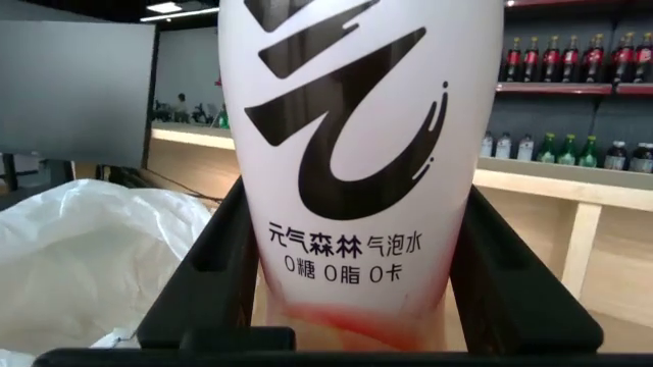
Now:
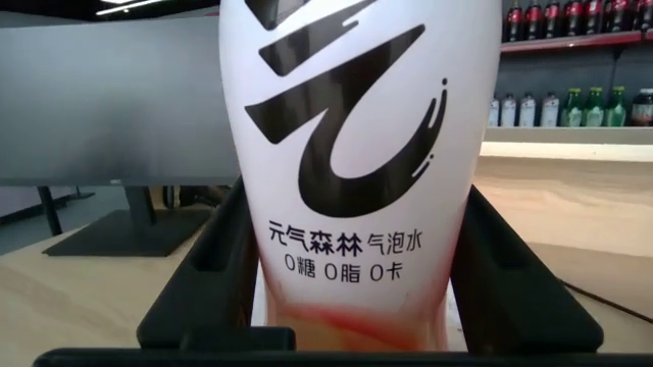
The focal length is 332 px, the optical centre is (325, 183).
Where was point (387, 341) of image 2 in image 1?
on the gripper
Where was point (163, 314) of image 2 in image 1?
on the gripper
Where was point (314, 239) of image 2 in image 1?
moved
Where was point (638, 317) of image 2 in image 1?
hidden
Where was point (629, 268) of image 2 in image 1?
hidden
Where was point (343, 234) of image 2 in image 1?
moved
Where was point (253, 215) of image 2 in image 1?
on the gripper
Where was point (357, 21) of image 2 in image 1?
moved
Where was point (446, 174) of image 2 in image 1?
on the gripper
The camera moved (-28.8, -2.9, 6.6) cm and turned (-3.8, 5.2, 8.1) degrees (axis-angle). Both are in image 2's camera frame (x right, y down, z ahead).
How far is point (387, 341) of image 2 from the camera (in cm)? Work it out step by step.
Match in image 1: it moves with the camera, so can't triangulate
Depth by eye: about 8.7 cm
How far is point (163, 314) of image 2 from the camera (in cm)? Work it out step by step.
Match in image 1: it moves with the camera, so can't triangulate
Depth by eye: about 6.6 cm
